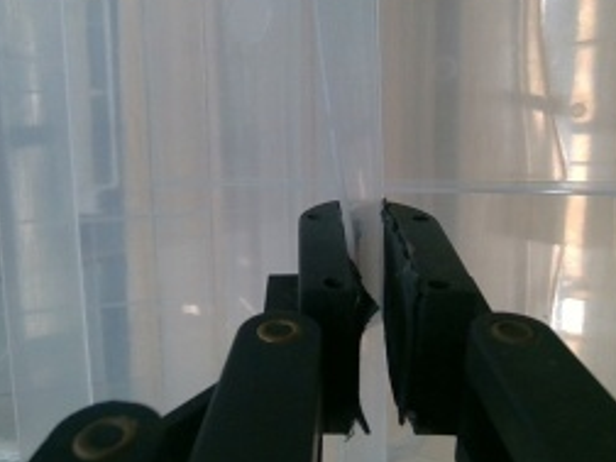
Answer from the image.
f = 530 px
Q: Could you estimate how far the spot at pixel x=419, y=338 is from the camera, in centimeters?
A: ~8.0 centimeters
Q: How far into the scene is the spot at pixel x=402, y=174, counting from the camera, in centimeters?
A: ~30.9 centimeters
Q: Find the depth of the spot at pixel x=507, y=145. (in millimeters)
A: ~270 millimeters
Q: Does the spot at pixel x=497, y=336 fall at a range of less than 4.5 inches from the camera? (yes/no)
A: yes
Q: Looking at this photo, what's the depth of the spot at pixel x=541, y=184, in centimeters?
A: ~26.3 centimeters
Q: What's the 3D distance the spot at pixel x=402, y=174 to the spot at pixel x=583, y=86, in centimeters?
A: ~10.4 centimeters
